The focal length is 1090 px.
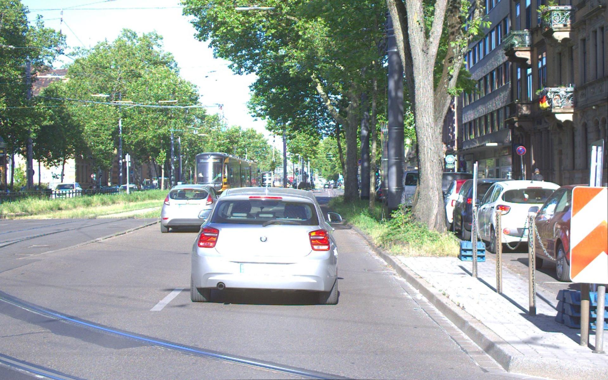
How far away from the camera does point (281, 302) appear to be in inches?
499

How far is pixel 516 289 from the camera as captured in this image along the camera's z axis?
14259 millimetres

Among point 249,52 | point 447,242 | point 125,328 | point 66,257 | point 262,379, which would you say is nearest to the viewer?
point 262,379

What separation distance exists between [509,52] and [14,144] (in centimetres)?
3431

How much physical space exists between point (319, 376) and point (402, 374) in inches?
24.7

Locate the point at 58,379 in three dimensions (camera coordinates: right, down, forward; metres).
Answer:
(-1.81, 1.42, 8.05)

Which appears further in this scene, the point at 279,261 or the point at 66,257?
the point at 66,257

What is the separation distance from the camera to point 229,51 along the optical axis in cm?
6230

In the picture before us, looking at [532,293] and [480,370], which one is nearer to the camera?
[480,370]

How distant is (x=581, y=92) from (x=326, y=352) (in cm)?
4444

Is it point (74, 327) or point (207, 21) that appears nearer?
point (74, 327)

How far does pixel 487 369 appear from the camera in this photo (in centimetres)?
836

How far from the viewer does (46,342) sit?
9.67 m

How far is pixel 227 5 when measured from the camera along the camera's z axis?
162ft

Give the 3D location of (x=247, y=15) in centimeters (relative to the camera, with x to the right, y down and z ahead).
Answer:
(-244, -762, 4889)

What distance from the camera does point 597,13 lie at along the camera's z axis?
45.7 metres

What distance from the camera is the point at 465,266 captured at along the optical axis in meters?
17.8

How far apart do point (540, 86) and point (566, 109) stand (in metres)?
11.9

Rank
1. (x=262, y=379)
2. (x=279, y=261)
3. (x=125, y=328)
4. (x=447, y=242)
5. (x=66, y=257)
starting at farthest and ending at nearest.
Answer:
(x=447, y=242) > (x=66, y=257) > (x=279, y=261) > (x=125, y=328) > (x=262, y=379)

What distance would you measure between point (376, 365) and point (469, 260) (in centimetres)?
1096

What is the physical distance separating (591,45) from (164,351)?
42.6 meters

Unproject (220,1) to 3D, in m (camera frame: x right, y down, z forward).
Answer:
(-3.75, -8.45, 50.07)

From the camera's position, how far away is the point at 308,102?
77729 millimetres
